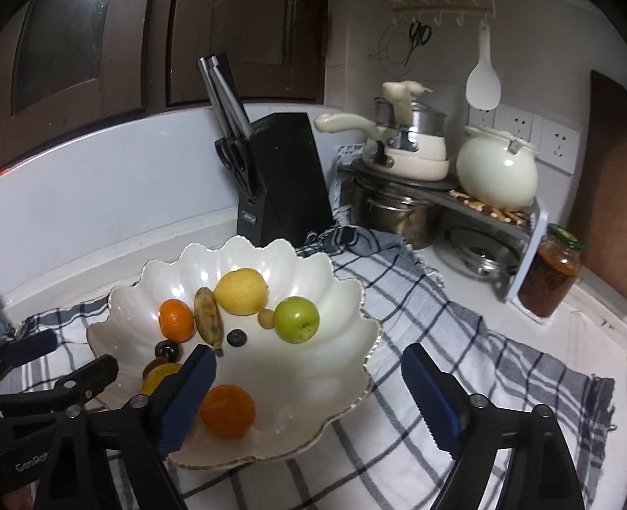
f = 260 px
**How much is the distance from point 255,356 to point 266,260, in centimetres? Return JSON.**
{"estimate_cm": 13}

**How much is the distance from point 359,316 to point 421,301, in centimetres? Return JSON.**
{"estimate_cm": 14}

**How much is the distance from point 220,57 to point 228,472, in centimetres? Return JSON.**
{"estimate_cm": 45}

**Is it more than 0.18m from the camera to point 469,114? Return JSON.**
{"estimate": true}

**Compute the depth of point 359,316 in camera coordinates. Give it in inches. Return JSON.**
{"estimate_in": 10}

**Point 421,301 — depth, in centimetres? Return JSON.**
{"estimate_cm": 33}

